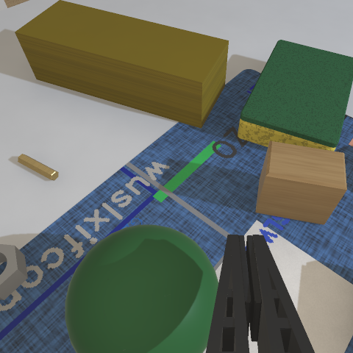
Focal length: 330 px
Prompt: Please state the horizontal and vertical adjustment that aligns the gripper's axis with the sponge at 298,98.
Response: right: 5.1 centimetres, then up: 1.7 centimetres

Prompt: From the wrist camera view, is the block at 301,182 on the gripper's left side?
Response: no

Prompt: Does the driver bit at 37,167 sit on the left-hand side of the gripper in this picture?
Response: yes

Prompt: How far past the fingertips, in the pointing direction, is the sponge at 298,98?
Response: roughly 15.5 centimetres

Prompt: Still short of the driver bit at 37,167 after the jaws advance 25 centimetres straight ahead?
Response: no

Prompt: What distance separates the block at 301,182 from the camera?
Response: roughly 18.2 centimetres

